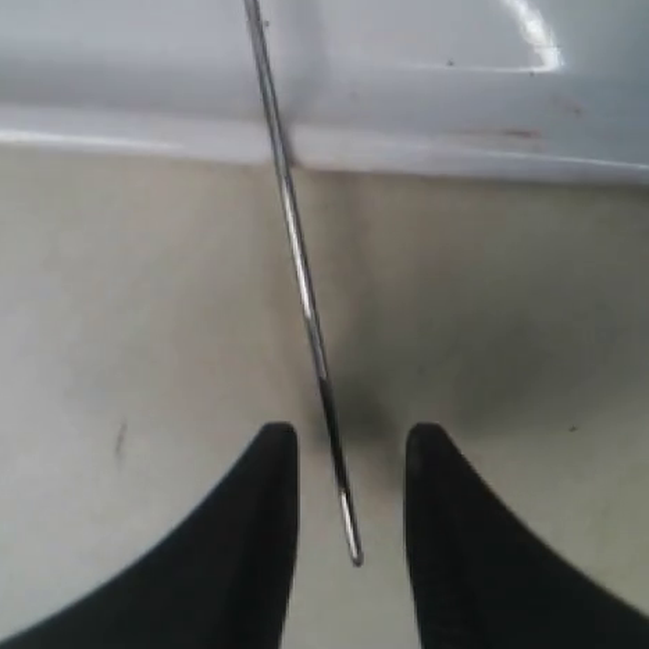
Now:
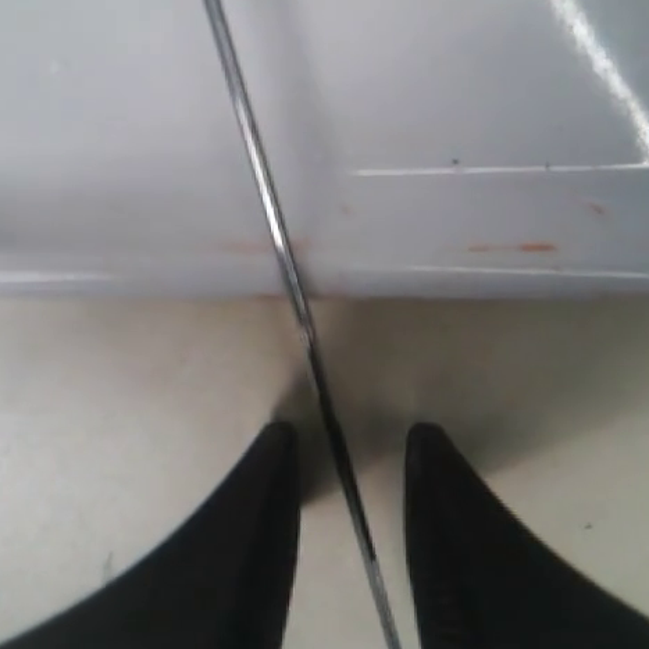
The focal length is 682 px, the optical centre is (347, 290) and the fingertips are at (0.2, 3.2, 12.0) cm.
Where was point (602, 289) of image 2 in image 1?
[580, 173]
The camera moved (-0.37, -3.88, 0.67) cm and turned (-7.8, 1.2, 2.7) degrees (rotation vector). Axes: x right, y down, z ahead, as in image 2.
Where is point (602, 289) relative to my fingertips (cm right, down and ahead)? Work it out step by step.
Match in image 1: (580, 173)
Lens distortion: small
Corrected for the turn = (580, 173) rotated by (7.8, -1.2, -2.7) degrees = (564, 65)
Disparity in y = 65 − 289 = -224 px
Pixels from centre = 65 − 290 = -225 px
Depth = (focal length × move down − pixels from centre × move ahead) / disparity = (682 × (-3.88) − (-225) × 0.67) / (-224) = (-2646.16 − (-150.75)) / (-224) = -2495.41 / (-224) = 11.1 cm
Right of the camera = (x − centre x) × depth / focal length = (602 − 347) × 11.1 / 682 = 4.2 cm
Down from the camera = (y − centre y) × depth / focal length = (289 − 290) × 11.1 / 682 = 0.0 cm
From the fingertips = (right, down, depth) − fingertips = (4.2, 0.0, 11.1) − (0.2, 3.2, 12.0) = (4.0, -3.2, -0.9) cm
Would closing now pinch that exact spot? no
